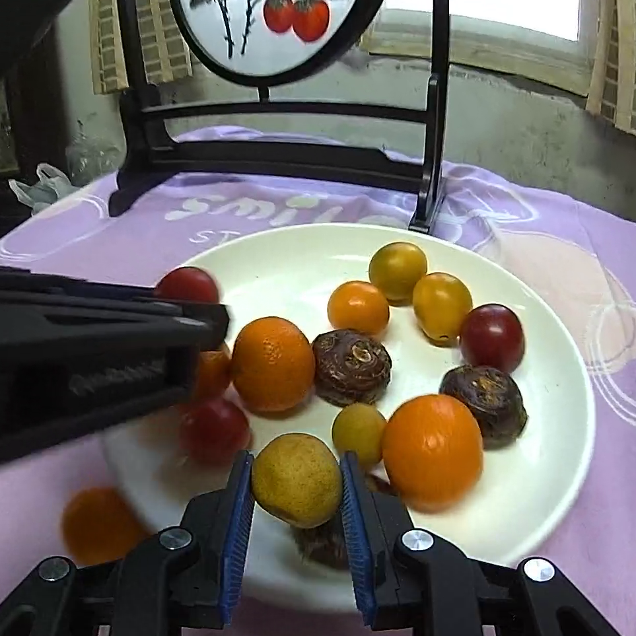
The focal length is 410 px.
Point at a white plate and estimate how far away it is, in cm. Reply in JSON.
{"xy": [286, 272], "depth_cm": 28.3}
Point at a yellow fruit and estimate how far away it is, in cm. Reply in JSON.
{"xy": [296, 481], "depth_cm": 10.3}
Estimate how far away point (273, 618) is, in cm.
13.7
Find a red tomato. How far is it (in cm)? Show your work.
Position in the image: (216, 430)
Endpoints: (179, 431), (250, 431)
Apparent span = 250 − 179 = 71 px
True span ≈ 3.1 cm
Depth = focal length × true span ÷ apparent span = 410 × 3.1 ÷ 71 = 17.9 cm
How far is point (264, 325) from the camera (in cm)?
18.6
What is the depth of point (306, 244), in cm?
28.8
